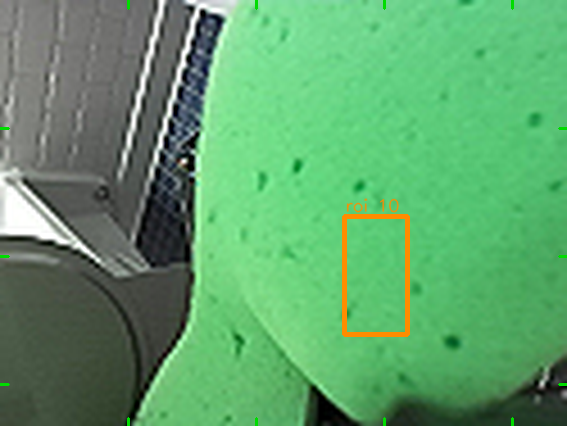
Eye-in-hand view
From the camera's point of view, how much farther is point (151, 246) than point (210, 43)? 0.24 metres
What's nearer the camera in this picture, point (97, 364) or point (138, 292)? Point (97, 364)
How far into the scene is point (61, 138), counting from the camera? 1.02 metres
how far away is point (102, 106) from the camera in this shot 1.05 metres
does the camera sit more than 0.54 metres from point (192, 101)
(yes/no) Yes
